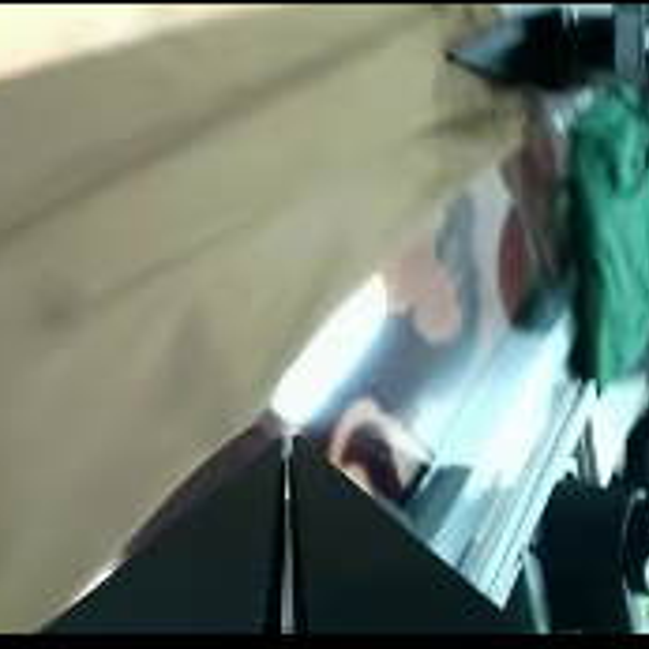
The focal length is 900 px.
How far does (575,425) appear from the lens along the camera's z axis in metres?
0.892

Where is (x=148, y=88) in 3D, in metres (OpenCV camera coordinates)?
(-0.075, -0.100, 0.380)

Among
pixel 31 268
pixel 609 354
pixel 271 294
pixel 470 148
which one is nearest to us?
pixel 31 268

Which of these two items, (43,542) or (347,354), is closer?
(43,542)

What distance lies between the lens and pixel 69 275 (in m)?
0.347

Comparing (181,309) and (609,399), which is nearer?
(181,309)

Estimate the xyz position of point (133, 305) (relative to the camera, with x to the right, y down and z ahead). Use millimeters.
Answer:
(-81, -8, 381)

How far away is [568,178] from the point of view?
83.9 centimetres

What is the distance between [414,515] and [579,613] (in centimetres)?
25.9

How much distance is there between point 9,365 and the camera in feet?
1.079

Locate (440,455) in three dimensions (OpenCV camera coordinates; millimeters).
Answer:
(86, 97, 668)

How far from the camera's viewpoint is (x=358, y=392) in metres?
0.556

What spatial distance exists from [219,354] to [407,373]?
8.25 inches

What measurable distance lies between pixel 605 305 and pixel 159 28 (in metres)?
0.635

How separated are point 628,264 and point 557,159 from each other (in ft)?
0.493

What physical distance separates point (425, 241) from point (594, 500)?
309 mm

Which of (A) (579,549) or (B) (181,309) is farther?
(A) (579,549)

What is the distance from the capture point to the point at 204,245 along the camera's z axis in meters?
0.417

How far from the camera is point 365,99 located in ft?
1.754

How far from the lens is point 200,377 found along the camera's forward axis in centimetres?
42.3

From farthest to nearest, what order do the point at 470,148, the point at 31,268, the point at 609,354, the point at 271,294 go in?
the point at 609,354 > the point at 470,148 > the point at 271,294 > the point at 31,268

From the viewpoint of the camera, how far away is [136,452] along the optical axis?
0.391 m

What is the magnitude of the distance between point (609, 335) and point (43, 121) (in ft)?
2.373
